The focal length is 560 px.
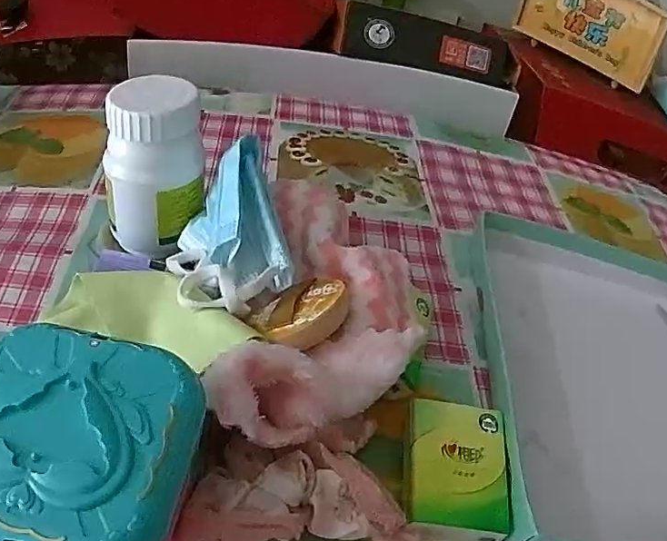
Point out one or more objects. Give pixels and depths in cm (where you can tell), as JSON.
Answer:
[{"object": "yellow-green cloth", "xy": [134, 309], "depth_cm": 25.8}, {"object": "teal plastic case", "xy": [66, 441], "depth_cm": 14.1}, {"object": "green tissue pack", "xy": [457, 468], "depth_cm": 22.6}, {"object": "blue face mask", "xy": [243, 219], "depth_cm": 26.2}, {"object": "pink fluffy cloth", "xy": [325, 346]}, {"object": "white bottle", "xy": [153, 164], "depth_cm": 28.1}]

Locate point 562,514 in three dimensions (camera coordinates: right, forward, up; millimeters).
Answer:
(116, 240, -114)

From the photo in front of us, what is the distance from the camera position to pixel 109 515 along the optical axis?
130 mm

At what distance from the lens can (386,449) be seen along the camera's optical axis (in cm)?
25.5

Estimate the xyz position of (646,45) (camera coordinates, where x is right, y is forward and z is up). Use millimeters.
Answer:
(412, 616, 318)

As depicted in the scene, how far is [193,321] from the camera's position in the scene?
23.9cm

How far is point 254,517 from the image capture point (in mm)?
182

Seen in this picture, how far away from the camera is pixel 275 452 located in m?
0.21

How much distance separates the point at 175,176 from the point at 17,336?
0.471 feet

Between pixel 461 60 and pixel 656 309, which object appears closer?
pixel 656 309

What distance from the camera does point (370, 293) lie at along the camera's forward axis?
262 mm

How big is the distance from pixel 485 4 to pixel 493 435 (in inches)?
28.99

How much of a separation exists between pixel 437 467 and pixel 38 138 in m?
0.39

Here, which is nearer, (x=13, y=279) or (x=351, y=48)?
(x=13, y=279)

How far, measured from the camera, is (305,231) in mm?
290

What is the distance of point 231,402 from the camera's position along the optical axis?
7.37 inches

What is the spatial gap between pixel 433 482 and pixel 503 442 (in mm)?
44

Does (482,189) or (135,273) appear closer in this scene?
(135,273)
